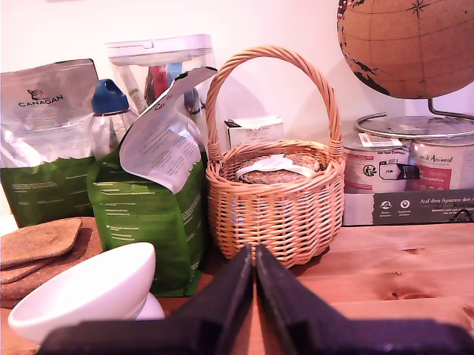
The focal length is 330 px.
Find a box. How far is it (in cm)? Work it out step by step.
Location: (433, 206)
Edge pixels: (407, 191), (409, 223)
Apparent span = sqrt((409 - 407)^2 + (223 - 191)^2) = 32 px
Physical span: about 4.9 cm
Distance from the camera = focal length * physical span / apparent span = 330 * 4.9 / 32 = 50.5 cm
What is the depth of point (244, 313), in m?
0.103
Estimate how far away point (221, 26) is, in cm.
61.4
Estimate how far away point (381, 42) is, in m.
0.481
